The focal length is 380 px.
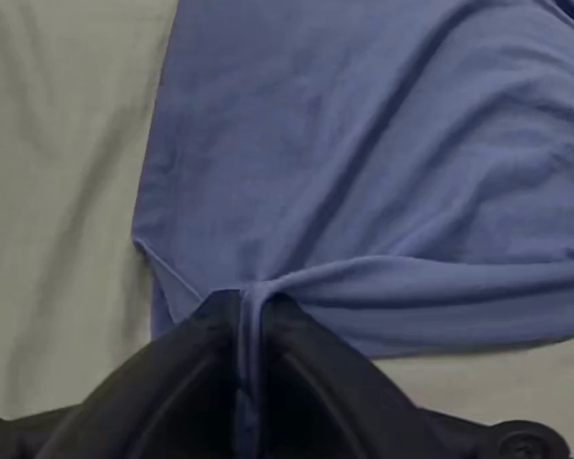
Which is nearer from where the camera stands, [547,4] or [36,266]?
[36,266]

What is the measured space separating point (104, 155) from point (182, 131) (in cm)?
4.6

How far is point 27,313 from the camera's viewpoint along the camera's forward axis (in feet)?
0.532

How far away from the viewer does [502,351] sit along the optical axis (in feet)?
0.674

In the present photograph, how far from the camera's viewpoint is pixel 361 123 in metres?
0.221

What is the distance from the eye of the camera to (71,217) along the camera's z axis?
179mm

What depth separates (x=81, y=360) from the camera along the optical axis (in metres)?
0.162

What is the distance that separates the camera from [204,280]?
0.612 ft

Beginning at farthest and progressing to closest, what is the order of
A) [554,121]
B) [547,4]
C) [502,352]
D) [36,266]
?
1. [547,4]
2. [554,121]
3. [502,352]
4. [36,266]

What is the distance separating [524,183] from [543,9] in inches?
10.52

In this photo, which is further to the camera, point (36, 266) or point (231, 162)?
point (231, 162)

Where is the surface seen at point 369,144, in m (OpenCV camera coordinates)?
(0.049, -0.049, 0.221)

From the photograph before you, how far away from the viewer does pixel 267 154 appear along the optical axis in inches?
8.36

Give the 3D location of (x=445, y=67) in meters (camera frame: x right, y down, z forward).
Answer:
(0.122, -0.115, 0.256)

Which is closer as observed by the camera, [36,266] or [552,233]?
[36,266]

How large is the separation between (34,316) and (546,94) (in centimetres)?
38.4

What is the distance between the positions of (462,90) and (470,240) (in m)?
0.111

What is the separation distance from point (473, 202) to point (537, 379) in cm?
12.2

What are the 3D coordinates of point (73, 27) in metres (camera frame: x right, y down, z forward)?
(-0.149, -0.134, 0.211)

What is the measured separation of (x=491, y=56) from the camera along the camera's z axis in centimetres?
26.9

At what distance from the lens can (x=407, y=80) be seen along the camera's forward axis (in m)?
0.242

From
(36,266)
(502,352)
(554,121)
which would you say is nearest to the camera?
(36,266)

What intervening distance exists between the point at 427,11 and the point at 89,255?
0.309 m
